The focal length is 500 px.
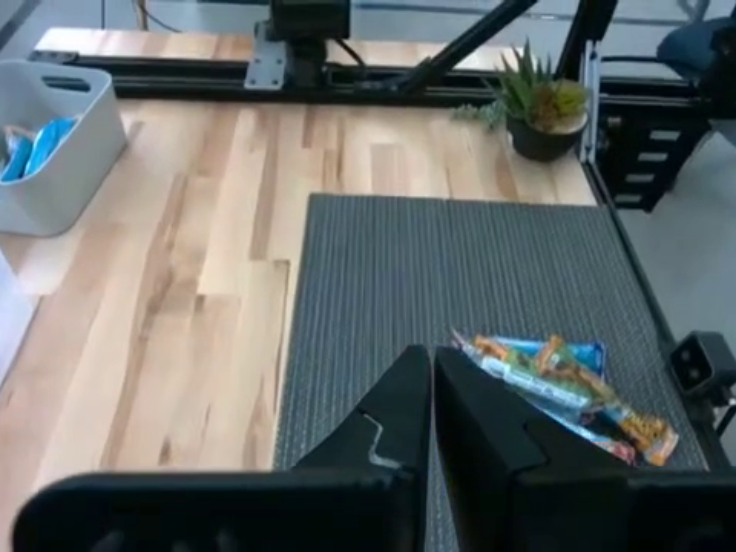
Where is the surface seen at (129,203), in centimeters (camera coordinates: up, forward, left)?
(8.1, 56.1, 26.5)

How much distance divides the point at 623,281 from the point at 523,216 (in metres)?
0.129

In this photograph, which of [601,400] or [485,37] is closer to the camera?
[601,400]

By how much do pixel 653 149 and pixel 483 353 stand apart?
533mm

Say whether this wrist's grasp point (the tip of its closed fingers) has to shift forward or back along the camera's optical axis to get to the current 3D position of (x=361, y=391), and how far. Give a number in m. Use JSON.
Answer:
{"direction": "forward", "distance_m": 0.323}

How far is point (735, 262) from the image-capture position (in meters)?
1.631

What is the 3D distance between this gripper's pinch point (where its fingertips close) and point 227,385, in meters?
0.359

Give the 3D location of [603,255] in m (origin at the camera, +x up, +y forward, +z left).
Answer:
(0.023, 0.540, -0.261)

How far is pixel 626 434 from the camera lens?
15.72 inches

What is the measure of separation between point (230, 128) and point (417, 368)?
62.3 cm

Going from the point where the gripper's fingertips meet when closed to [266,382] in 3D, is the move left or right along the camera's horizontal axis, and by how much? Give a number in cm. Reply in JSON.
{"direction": "left", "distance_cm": 10.3}

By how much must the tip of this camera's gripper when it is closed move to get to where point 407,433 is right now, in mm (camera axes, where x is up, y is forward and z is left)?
(-1, -42, 9)

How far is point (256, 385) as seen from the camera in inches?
17.06

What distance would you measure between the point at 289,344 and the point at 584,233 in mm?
354

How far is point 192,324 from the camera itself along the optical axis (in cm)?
46.9

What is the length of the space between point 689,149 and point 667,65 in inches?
48.73

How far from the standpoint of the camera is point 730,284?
5.150ft

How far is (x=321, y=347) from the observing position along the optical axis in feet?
1.501

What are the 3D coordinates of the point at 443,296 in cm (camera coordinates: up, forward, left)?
(-2.1, 49.8, -7.7)

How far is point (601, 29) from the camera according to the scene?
0.609m

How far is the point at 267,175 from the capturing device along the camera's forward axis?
59.8 centimetres

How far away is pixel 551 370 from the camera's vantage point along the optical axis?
1.313ft

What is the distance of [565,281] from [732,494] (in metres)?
0.514

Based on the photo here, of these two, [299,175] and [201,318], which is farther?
[299,175]

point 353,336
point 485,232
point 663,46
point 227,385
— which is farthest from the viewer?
point 663,46

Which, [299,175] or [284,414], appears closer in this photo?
[284,414]

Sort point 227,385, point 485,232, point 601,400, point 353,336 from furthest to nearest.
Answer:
point 485,232 > point 353,336 > point 227,385 > point 601,400
